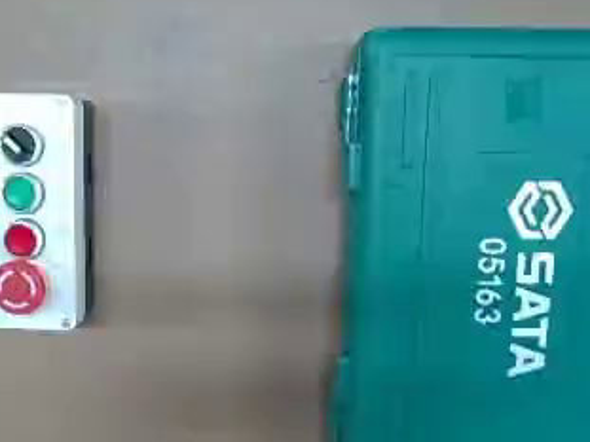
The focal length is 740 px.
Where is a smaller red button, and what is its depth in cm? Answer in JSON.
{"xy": [23, 238], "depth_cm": 52.0}
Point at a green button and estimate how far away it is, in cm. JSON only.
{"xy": [23, 190], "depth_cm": 51.5}
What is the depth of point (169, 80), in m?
0.570
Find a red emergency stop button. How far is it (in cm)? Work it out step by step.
Position in the image: (19, 283)
Opposite edges: (18, 258), (18, 313)
Size in the image = 313 - 258 = 55 px
Physical size ≈ 3.9 cm
Distance from the camera = focal length * physical size / size in the image = 740 * 3.9 / 55 = 52.5 cm
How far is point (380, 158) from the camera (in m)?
0.510
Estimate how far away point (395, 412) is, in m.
0.541
